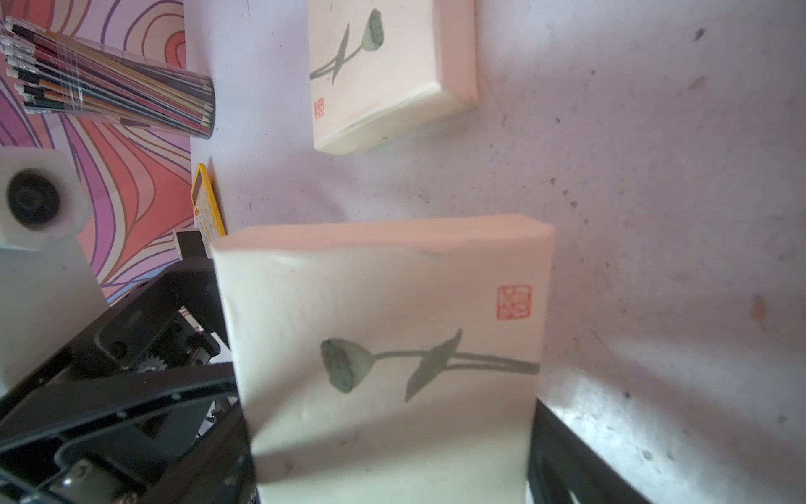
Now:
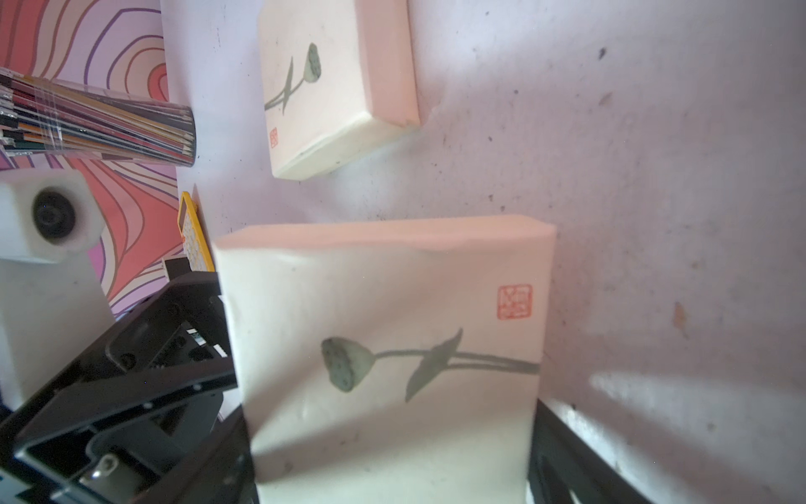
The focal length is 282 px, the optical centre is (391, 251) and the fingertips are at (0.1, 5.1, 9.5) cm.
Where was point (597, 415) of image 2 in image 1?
[654, 404]
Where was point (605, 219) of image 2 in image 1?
[683, 207]
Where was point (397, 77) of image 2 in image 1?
[463, 50]
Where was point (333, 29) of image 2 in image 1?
out of view
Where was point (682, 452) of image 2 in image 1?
[745, 444]
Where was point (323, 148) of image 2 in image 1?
[376, 120]
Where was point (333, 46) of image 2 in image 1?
[402, 13]
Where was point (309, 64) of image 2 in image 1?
[369, 31]
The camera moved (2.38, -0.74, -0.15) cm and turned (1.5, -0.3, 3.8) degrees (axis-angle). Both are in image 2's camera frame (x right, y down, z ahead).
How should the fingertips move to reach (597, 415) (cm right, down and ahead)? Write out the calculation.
Same point in image 1: (654, 404)
Lens distortion: small
With the camera's turn undone = (654, 404) rotated by (-1.5, 0.3, -3.8) degrees = (670, 396)
Parallax in x = 670 - 597 = 73 px
Pixels from centre = 670 - 391 = 279 px
Depth = (focal length × move right - pixels from centre × move ahead) / parallax = (282 × 2.38 - 279 × (-0.15)) / 73 = (671.16 - (-41.85)) / 73 = 713.01 / 73 = 9.8 cm
Right of the camera ≈ 7.2 cm
Down from the camera ≈ 5.3 cm
Offset = (right, down, depth) - fingertips = (7.2, 5.3, 9.8) - (0.1, 5.1, 9.5) = (7.1, 0.2, 0.3) cm
Between the fingers? no
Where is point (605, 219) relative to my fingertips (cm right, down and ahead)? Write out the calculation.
Same point in image 1: (683, 207)
Lens distortion: small
With the camera's turn undone = (683, 207) rotated by (-1.5, 0.3, -3.8) degrees = (681, 195)
Parallax in x = 681 - 605 = 76 px
Pixels from centre = 681 - 391 = 290 px
Depth = (focal length × move right - pixels from centre × move ahead) / parallax = (282 × 2.38 - 290 × (-0.15)) / 76 = (671.16 - (-43.5)) / 76 = 714.66 / 76 = 9.4 cm
Right of the camera = (x - centre x) × depth / focal length = (605 - 391) × 9.4 / 282 = 7.1 cm
Down from the camera = (y - centre y) × depth / focal length = (219 - 251) × 9.4 / 282 = -1.1 cm
Offset = (right, down, depth) - fingertips = (7.1, -1.1, 9.4) - (0.1, 5.1, 9.5) = (7.0, -6.2, -0.1) cm
Between the fingers? no
